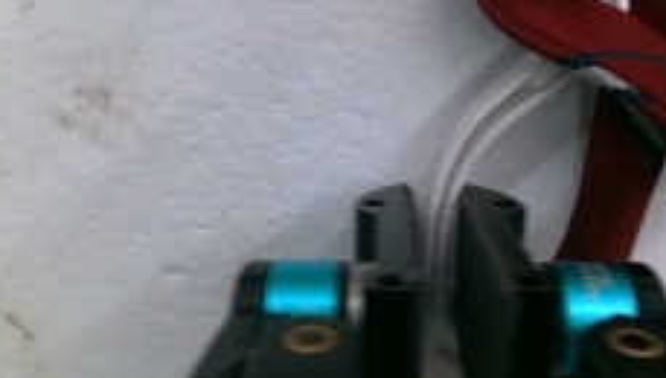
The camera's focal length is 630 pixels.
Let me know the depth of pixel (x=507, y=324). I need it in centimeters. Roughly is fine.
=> About 7 cm.
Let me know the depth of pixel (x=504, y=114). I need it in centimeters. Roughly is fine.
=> About 9 cm.
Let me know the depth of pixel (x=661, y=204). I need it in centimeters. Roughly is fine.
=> About 11 cm.
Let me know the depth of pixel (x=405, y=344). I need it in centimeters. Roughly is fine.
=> About 7 cm.
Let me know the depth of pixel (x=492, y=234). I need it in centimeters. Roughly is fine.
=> About 8 cm.
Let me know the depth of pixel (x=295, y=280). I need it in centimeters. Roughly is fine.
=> About 8 cm.
